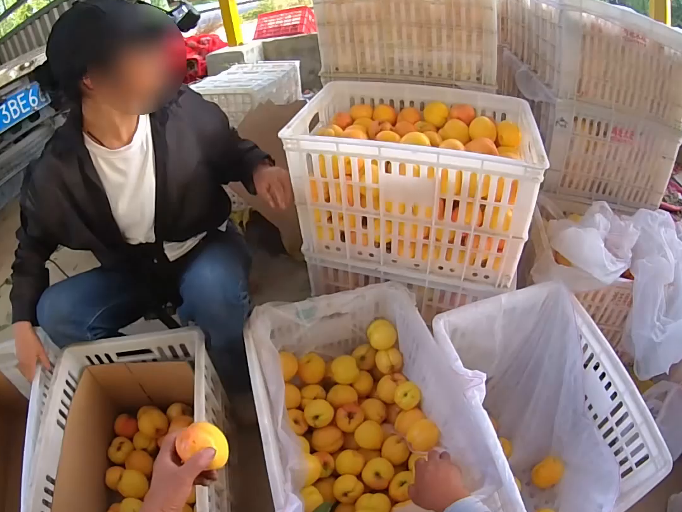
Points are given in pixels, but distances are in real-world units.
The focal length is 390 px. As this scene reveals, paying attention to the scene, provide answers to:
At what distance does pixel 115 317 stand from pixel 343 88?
0.785 m

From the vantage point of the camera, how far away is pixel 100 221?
2.224 feet

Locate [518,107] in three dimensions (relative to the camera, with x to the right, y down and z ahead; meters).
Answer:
(0.429, -0.337, 0.795)

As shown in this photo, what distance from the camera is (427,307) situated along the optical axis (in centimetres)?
88.1

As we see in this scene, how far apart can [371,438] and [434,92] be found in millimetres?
780

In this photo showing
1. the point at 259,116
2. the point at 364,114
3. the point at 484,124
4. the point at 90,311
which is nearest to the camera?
the point at 90,311

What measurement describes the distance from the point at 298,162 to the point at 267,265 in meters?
0.647

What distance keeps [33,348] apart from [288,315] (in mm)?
559

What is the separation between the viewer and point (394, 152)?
65.7cm

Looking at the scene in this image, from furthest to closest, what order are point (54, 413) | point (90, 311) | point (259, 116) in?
1. point (259, 116)
2. point (90, 311)
3. point (54, 413)

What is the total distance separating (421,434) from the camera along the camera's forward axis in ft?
2.214

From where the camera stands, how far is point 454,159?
63.0 cm

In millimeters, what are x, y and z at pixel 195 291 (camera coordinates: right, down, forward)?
(-251, 60, 639)

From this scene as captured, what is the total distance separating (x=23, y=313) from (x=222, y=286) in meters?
0.456

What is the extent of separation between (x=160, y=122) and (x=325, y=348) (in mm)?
602

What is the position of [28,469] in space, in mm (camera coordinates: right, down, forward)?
(-534, 388, 445)

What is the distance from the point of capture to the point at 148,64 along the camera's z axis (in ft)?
1.742

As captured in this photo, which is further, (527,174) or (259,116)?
(259,116)

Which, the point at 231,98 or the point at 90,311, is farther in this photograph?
the point at 231,98

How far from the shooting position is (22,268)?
63.6 centimetres

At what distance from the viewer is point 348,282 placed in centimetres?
91.4

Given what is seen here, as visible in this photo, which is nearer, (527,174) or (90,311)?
(527,174)

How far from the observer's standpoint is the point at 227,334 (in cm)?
70.5
